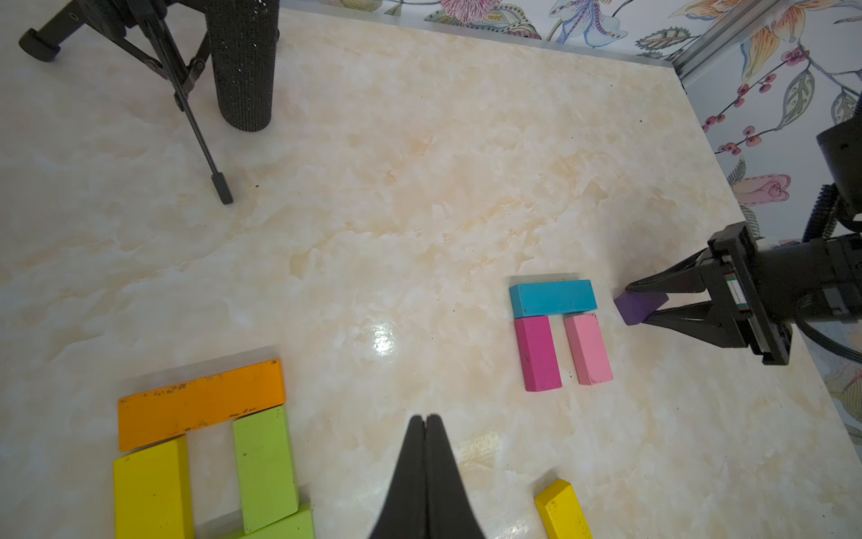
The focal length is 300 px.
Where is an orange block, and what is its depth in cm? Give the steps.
Location: (200, 401)
Opposite edges: (193, 380), (206, 426)
Size in pixels = sqrt((206 - 193)^2 + (426 - 380)^2) = 48 px
Physical size: about 2.8 cm
Depth = focal length * physical size / size in pixels = 300 * 2.8 / 48 = 17.5 cm
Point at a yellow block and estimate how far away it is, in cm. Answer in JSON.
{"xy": [151, 490], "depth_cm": 16.9}
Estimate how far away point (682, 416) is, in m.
0.317
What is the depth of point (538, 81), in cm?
40.2
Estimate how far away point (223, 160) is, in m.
0.248
